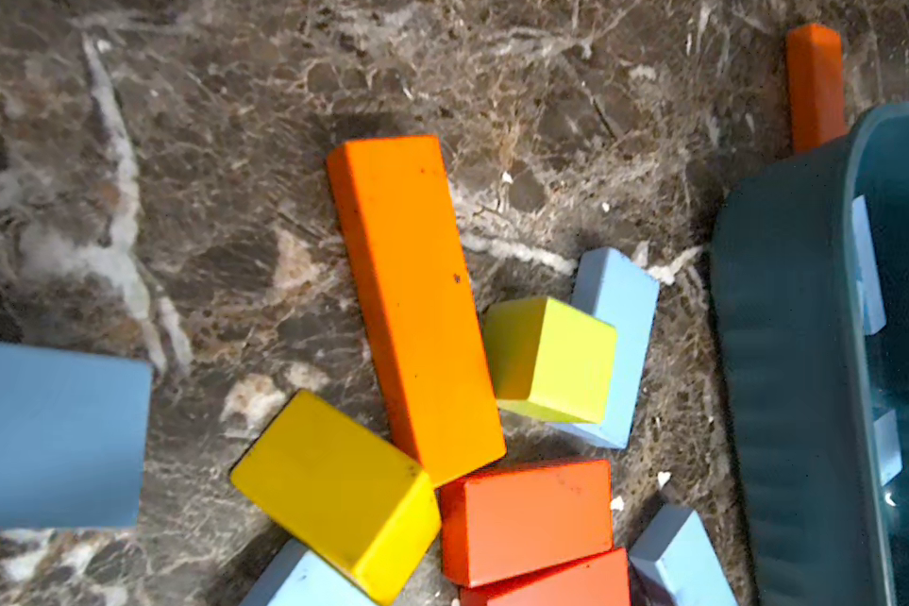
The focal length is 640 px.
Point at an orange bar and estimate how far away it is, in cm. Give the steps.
Location: (388, 178)
Opposite edges: (365, 320), (472, 296)
Apparent span = sqrt((472 - 365)**2 + (320 - 296)**2) = 110 px
Physical span ~ 3.1 cm
Distance = focal length * physical span / apparent span = 640 * 3.1 / 110 = 18.0 cm
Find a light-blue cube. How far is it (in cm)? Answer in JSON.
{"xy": [42, 414], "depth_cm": 11.0}
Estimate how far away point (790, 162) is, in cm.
25.0
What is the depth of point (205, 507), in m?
0.153
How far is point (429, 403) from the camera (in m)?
0.174
